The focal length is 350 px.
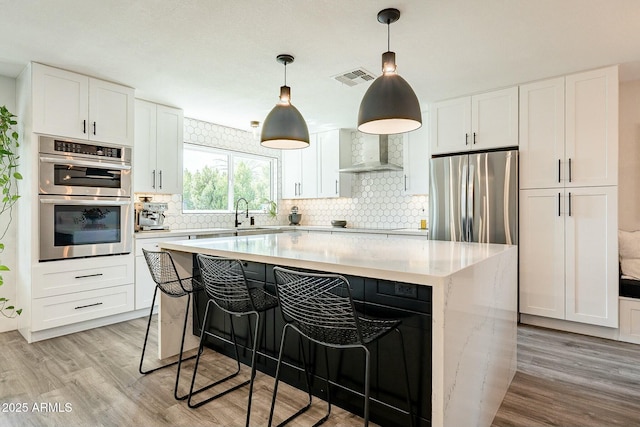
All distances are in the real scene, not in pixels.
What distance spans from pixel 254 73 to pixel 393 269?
8.51ft

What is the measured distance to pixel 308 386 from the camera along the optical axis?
2066 millimetres

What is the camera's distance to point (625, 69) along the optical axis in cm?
322

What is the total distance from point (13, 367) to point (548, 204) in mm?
4707

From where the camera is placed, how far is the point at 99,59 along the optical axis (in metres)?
3.01

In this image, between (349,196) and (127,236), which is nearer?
(127,236)

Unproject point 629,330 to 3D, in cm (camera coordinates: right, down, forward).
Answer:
(272, 103, 306)

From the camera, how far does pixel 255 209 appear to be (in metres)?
5.84

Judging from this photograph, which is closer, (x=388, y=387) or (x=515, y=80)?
(x=388, y=387)

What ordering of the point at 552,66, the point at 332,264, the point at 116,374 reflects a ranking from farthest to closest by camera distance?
the point at 552,66 → the point at 116,374 → the point at 332,264

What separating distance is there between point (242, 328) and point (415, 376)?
139 cm

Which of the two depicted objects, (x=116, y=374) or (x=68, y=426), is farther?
(x=116, y=374)

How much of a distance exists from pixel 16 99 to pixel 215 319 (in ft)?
9.76

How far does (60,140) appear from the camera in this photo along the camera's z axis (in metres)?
3.21

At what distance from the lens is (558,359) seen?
8.84 ft

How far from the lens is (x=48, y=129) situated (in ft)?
10.2

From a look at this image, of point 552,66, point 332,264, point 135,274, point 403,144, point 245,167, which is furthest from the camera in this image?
point 245,167

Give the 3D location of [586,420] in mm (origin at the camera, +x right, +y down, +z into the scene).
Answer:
(1459, 1133, 1903)

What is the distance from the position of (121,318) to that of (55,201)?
1.34 metres

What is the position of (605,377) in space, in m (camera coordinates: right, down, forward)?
(1.97, 1.13, 2.40)

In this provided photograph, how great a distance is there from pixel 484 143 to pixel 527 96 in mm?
581

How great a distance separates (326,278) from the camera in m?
1.42

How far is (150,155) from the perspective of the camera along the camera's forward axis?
13.5 feet
